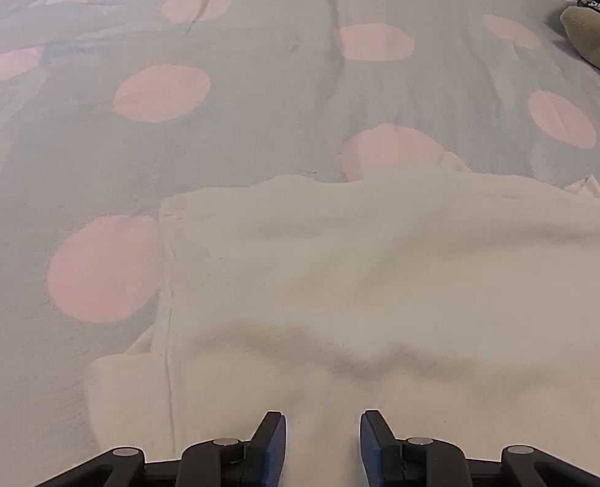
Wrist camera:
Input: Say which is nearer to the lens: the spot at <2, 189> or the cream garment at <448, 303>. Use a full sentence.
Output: Between the spot at <2, 189> and the cream garment at <448, 303>, the one closer to the camera is the cream garment at <448, 303>.
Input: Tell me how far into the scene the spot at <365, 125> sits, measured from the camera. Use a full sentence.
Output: Judging by eye, the spot at <365, 125> is 12.4 inches from the camera.
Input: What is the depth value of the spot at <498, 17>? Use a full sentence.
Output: Looking through the camera, the spot at <498, 17> is about 17.9 inches away.
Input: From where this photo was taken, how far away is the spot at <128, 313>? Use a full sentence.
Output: The image puts the spot at <128, 313> at a depth of 9.0 inches.
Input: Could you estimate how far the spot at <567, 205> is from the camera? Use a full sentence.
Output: The z-distance from the camera to the spot at <567, 205> is 9.9 inches.
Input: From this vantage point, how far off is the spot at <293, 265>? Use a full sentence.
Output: From the viewpoint of this photo, the spot at <293, 265> is 8.7 inches away.
